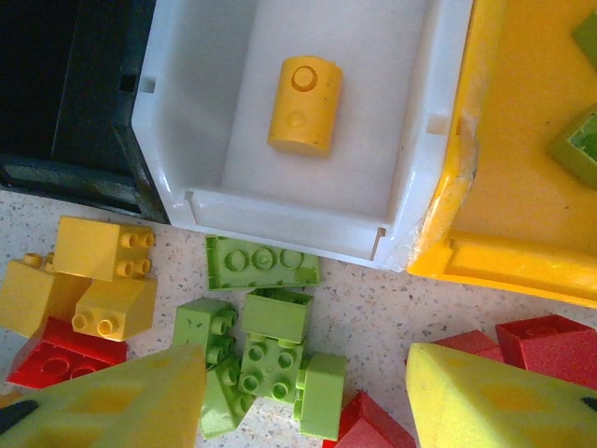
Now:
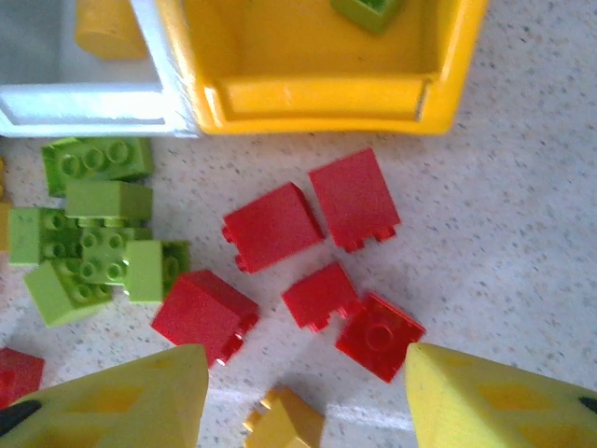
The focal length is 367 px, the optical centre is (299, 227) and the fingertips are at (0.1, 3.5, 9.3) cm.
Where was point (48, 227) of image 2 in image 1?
[214, 332]
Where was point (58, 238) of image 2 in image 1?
[220, 343]
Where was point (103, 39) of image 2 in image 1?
[300, 146]
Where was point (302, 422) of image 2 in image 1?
out of view
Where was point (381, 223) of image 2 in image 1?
out of view
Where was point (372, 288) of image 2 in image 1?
out of view
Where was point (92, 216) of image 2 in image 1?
[270, 335]
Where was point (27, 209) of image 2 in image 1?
[195, 311]
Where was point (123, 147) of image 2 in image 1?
[299, 255]
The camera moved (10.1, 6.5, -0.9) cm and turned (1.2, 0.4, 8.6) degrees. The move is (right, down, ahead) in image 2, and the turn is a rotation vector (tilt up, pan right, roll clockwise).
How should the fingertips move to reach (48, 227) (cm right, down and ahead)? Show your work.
Same point in image 1: (214, 332)
Lens distortion: small
With the camera's turn undone = (214, 332) rotated by (-1.2, -0.4, -8.6) degrees = (228, 352)
Disparity in x = 228 - 48 = 180 px
Pixels from centre = 228 - 299 = -71 px
Depth = (focal length * move right - pixels from centre * move ahead) / disparity = (367 * 10.1 - (-71) * (-0.9)) / 180 = (3706.7 - 63.9) / 180 = 3642.8 / 180 = 20.2 cm
Right of the camera ~ -14.0 cm
Down from the camera ~ 0.0 cm
From the fingertips = (right, down, depth) - fingertips = (-14.0, 0.0, 20.2) - (0.1, 3.5, 9.3) = (-14.1, -3.5, 10.9) cm
Would the fingertips close on that exact spot? no
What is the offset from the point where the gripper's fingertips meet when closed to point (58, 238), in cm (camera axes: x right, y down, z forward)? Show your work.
Same point in image 1: (220, 343)
Lens distortion: small
With the camera's turn undone = (220, 343) rotated by (-1.2, -0.4, -8.6) degrees = (236, 362)
Disparity in x = 236 - 58 = 178 px
Pixels from centre = 236 - 299 = -63 px
Depth = (focal length * move right - pixels from centre * move ahead) / disparity = (367 * 10.1 - (-63) * (-0.9)) / 178 = (3706.7 - 56.7) / 178 = 3650 / 178 = 20.5 cm
Right of the camera ~ -13.7 cm
Down from the camera ~ 0.6 cm
From the fingertips = (right, down, depth) - fingertips = (-13.7, 0.6, 20.5) - (0.1, 3.5, 9.3) = (-13.8, -2.9, 11.2) cm
Would the fingertips close on that exact spot? no
